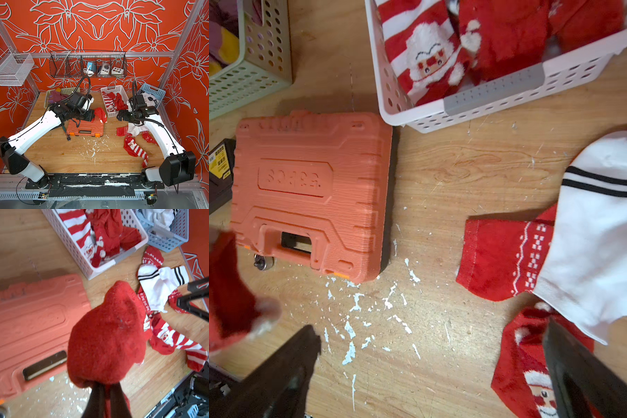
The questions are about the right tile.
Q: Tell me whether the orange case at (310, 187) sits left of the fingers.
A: Yes
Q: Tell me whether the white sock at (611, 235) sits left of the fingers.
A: No
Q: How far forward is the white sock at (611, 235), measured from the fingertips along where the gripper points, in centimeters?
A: 10.5 cm
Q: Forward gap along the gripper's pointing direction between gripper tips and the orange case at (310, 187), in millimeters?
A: 215 mm
